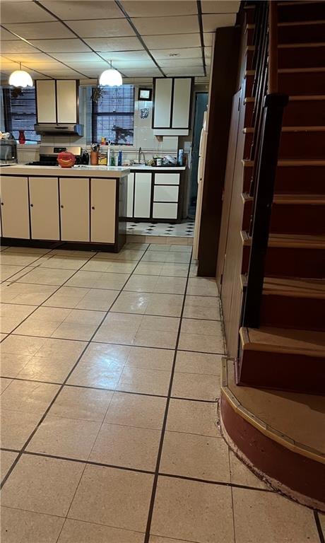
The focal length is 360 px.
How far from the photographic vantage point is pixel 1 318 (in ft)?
8.84

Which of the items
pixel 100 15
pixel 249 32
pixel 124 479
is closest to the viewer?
pixel 124 479

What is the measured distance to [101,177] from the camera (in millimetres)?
4352

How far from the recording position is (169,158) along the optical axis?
256 inches

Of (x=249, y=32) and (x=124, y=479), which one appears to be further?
(x=249, y=32)

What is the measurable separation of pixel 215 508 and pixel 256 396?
1.52ft

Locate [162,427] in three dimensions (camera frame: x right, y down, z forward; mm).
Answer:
(-2, 726, 1658)

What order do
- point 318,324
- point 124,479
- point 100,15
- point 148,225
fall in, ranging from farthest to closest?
point 148,225 > point 100,15 > point 318,324 > point 124,479

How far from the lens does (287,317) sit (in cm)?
178

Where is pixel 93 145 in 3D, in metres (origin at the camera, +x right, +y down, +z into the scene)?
(-1.33, -2.43, 6.87)

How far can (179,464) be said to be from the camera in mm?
1459

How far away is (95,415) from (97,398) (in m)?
0.13

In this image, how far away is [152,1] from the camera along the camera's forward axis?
3.00m

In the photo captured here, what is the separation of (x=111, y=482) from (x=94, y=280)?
2.39 metres

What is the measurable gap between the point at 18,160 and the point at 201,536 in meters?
7.56

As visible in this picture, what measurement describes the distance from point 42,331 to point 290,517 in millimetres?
1871

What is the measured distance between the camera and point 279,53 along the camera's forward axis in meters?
2.74

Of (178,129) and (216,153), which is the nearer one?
(216,153)

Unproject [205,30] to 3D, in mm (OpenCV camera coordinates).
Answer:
(434, -2413, 3557)

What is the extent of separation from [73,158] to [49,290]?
7.04ft

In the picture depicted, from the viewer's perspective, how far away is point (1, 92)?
282 inches

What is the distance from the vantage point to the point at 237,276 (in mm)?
2012

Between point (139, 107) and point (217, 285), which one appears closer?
point (217, 285)
